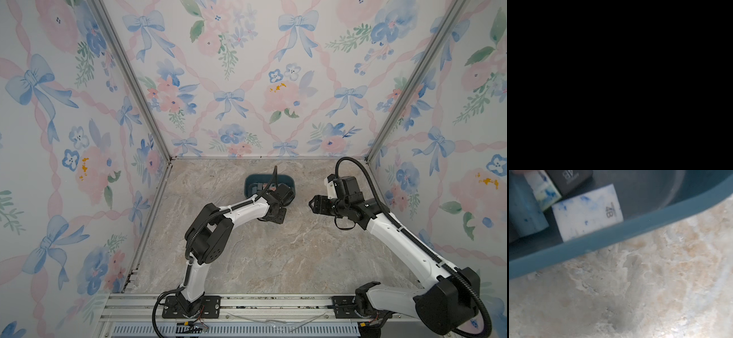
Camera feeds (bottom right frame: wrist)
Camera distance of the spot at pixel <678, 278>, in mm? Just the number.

130

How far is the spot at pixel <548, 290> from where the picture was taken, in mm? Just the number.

125

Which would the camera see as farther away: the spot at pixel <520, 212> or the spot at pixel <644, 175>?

spot at pixel <644, 175>

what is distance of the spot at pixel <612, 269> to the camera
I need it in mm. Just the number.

128

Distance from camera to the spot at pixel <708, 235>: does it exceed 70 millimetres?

yes

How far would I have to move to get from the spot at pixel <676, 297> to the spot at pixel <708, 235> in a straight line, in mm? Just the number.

52

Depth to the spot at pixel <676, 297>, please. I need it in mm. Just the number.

129

